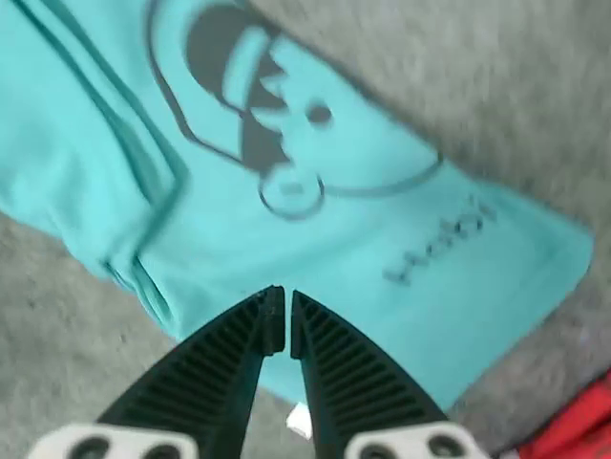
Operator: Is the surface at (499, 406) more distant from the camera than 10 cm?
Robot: Yes.
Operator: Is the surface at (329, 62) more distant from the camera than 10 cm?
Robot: Yes.
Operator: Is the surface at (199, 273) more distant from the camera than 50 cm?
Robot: No.
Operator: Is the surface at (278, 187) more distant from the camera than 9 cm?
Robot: Yes.
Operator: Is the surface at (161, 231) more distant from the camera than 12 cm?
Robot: Yes.
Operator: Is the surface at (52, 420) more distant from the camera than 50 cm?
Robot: No.
